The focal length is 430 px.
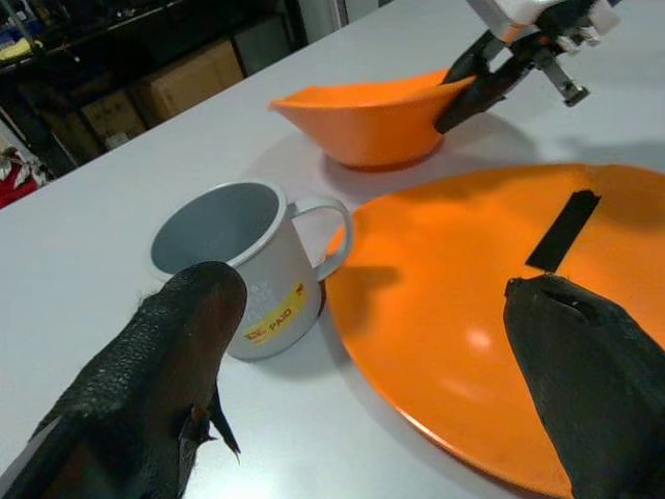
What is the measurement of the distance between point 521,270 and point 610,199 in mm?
87

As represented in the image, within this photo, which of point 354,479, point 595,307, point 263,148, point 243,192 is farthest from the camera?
point 263,148

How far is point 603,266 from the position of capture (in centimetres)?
24.7

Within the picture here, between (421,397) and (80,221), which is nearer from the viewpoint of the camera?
(421,397)

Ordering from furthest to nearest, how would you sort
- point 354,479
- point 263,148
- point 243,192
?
point 263,148
point 243,192
point 354,479

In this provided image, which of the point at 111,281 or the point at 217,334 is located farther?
the point at 111,281

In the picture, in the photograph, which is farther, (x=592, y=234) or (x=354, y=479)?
(x=592, y=234)

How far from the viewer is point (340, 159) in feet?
1.27

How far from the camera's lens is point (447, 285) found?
0.868 feet

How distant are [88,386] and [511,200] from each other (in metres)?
0.30

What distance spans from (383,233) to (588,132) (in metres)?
0.20

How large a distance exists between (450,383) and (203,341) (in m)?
0.17

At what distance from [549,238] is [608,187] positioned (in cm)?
6.1

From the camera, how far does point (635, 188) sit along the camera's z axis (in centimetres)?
27.6

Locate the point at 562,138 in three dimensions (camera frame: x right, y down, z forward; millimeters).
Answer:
(188, -94, 350)

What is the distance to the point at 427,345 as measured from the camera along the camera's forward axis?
235 millimetres

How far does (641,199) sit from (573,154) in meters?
0.08

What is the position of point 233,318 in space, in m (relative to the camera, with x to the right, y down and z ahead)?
(-0.023, 0.015, 0.093)

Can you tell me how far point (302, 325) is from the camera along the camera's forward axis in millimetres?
256

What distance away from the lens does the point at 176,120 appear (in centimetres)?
60.7

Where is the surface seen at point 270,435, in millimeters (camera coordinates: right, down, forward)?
(-35, 97, 222)

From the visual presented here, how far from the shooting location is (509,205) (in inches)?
11.91

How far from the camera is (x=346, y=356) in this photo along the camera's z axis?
245 millimetres
